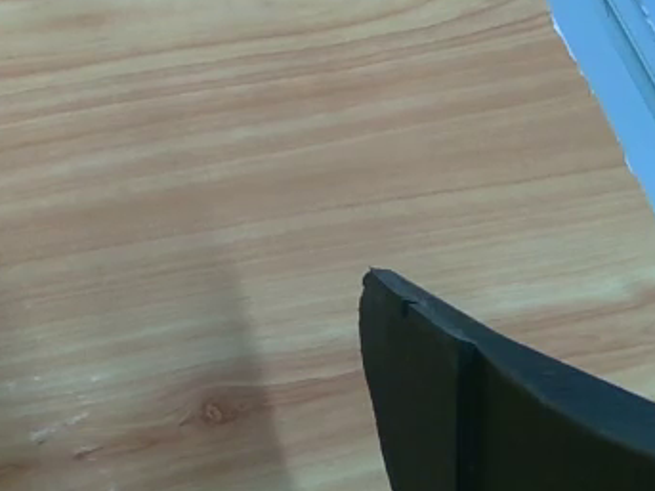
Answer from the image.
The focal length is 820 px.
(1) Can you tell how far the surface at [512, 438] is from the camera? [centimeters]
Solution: Around 9.6cm.
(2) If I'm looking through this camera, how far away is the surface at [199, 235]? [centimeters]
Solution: 21.0cm from the camera.
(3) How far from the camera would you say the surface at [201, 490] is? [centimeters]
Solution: Approximately 18.8cm.
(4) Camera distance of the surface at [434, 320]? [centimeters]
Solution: It's 12.2cm away.
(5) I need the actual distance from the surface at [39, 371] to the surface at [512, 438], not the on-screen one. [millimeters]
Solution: approx 121mm
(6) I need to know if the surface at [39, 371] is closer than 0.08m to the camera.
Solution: no
